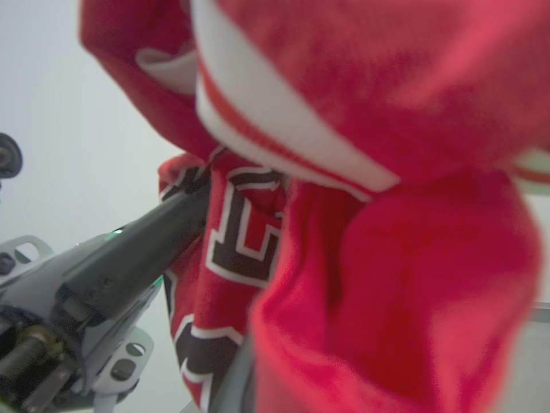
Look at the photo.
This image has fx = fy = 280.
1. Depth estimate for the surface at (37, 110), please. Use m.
0.82 m
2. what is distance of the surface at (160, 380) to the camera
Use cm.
72 cm
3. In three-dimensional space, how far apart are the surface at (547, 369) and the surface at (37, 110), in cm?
147 cm
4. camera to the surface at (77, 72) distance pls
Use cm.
83 cm
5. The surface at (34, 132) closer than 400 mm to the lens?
no
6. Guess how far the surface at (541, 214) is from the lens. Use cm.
61 cm
